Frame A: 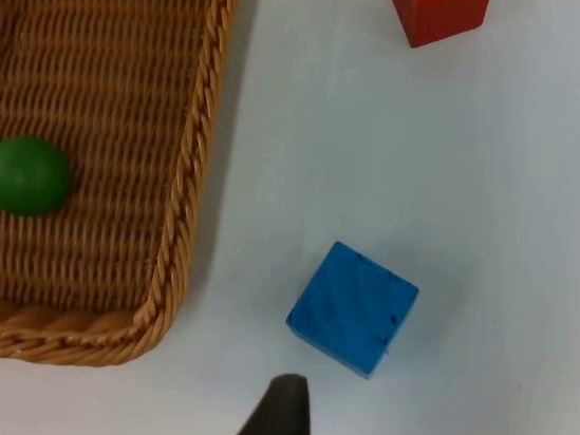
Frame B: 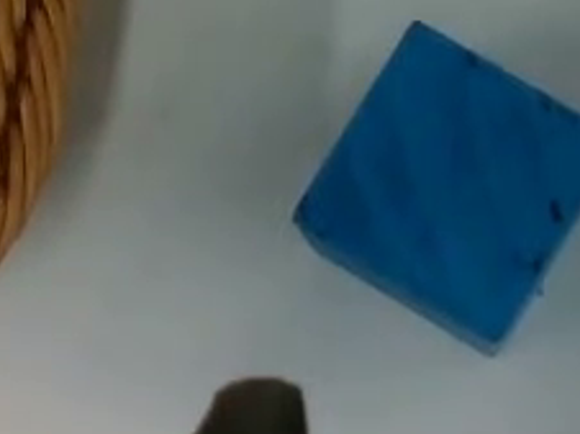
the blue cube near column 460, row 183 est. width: 49 millimetres
